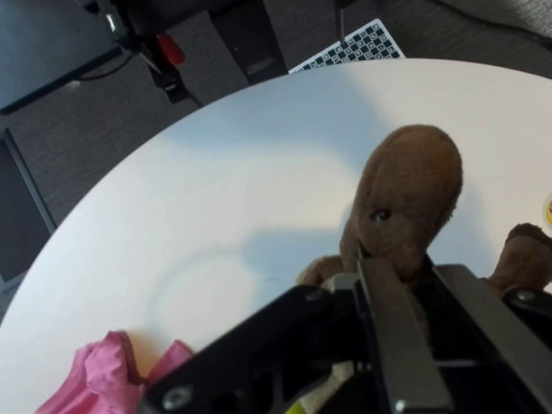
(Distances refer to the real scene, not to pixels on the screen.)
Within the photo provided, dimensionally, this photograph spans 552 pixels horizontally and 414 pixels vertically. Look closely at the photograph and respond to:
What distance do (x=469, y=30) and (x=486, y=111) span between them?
955mm

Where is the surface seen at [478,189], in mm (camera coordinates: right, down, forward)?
(216, -19, 433)

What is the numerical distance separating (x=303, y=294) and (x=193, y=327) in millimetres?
395

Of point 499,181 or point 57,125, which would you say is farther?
point 57,125

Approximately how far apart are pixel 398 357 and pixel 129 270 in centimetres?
45.8

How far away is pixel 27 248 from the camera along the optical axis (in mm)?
1308

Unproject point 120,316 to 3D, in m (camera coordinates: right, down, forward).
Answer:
(-0.176, 0.125, 0.497)

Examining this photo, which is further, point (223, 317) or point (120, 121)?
point (120, 121)

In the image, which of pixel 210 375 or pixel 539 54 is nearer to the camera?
pixel 210 375

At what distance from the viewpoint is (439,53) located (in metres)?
1.23

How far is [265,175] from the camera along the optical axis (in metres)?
0.48

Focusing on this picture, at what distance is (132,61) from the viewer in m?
1.28

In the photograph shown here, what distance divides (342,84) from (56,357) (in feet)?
1.48

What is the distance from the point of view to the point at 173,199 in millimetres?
493

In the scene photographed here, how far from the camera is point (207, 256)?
483 mm

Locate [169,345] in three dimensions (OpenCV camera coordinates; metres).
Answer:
(-0.118, 0.156, 0.485)

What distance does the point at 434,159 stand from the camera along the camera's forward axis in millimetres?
131

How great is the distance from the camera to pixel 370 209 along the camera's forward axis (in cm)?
14.2

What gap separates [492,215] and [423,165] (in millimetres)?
348

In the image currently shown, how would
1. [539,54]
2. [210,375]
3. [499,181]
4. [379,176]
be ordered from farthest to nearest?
[539,54] → [499,181] → [379,176] → [210,375]

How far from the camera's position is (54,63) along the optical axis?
18.20 inches

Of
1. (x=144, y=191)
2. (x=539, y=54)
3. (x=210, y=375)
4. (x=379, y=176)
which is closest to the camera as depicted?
(x=210, y=375)

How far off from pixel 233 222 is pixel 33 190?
1.07m
